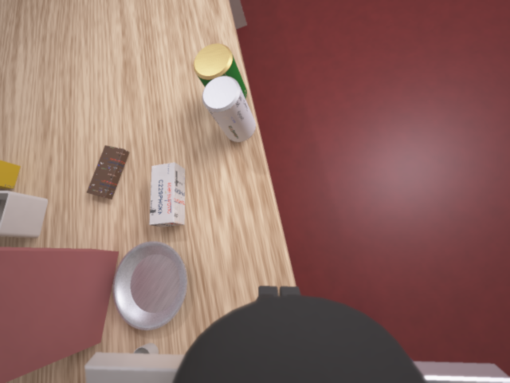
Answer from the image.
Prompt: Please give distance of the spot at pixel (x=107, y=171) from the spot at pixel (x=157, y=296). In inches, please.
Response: 11.4

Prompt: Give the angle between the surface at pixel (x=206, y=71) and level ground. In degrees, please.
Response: 1

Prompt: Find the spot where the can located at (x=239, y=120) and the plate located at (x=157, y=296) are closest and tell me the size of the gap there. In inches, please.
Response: 9.4

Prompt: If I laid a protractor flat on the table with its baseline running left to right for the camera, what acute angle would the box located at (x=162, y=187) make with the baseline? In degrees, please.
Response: 86

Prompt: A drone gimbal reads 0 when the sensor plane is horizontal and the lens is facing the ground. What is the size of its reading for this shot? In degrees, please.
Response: 19

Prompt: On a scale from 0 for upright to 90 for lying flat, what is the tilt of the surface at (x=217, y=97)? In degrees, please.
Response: 90

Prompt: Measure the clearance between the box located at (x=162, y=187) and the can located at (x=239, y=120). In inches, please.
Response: 4.4

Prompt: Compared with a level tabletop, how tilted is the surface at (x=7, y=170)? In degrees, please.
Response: 90

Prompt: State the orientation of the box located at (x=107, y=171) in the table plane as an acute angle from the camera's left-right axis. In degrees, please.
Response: 75

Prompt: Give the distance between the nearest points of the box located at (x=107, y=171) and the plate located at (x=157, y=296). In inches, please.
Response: 5.2

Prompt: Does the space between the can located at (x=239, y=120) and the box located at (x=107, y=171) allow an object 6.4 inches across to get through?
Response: yep

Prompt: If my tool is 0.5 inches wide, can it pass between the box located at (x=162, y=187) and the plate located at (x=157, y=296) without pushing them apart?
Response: yep

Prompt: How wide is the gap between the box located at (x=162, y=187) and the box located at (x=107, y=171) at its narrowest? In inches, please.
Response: 4.0

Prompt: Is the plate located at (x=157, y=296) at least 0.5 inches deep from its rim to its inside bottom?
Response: yep

